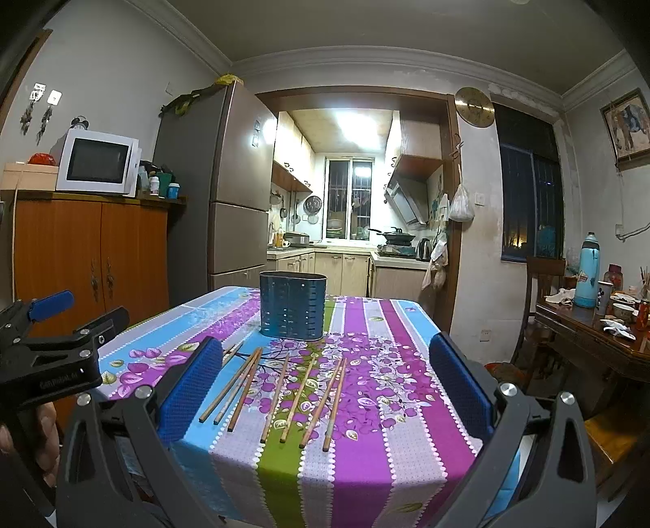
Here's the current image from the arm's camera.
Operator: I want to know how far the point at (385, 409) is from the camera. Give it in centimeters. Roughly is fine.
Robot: The camera sees the point at (385, 409) at a depth of 31cm.
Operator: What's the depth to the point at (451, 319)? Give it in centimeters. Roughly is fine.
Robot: Along the camera's viewing axis, the point at (451, 319) is 158cm out.
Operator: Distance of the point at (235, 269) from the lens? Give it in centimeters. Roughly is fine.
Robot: From the viewpoint of this photo, the point at (235, 269) is 127cm away.
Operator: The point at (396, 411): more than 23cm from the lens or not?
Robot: Yes.
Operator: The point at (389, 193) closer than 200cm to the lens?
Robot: No.
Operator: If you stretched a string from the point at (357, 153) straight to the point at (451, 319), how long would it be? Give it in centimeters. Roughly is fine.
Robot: A string stretched from the point at (357, 153) to the point at (451, 319) would measure 304cm.
